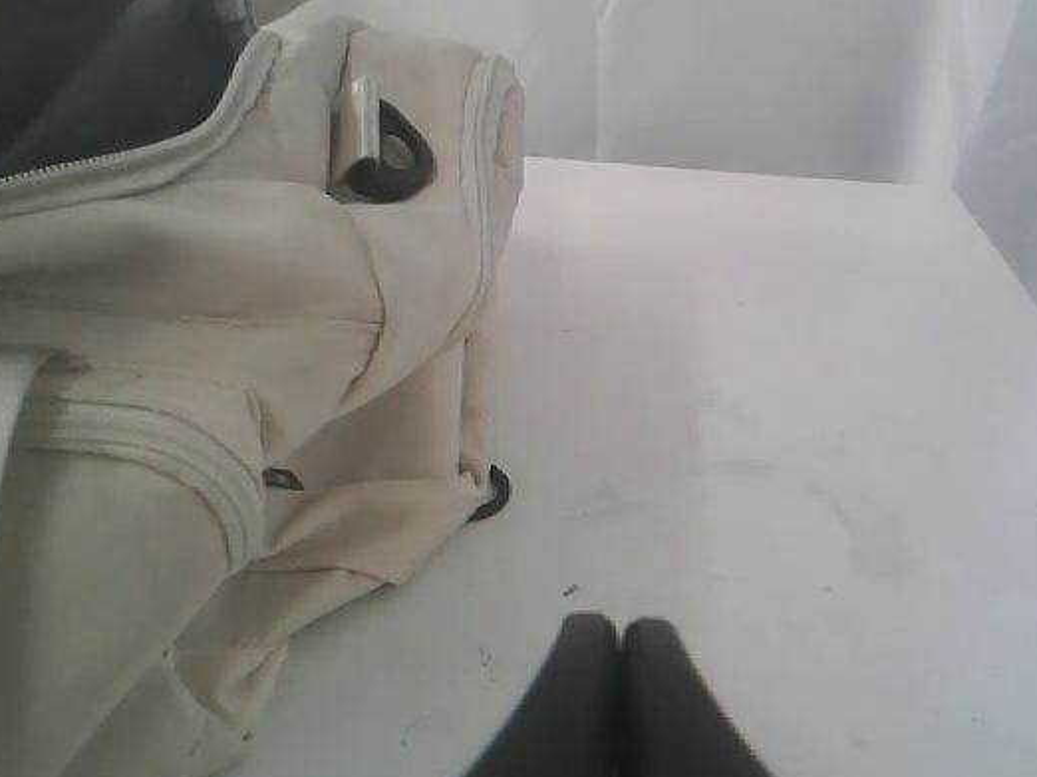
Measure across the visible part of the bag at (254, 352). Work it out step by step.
True size ≈ 21.8 cm
Opposite edges: (254, 38), (254, 742)
Size in the image = 742 - 38 = 704 px
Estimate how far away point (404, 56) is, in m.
0.367
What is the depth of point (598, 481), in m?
0.411
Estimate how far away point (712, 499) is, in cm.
40.6
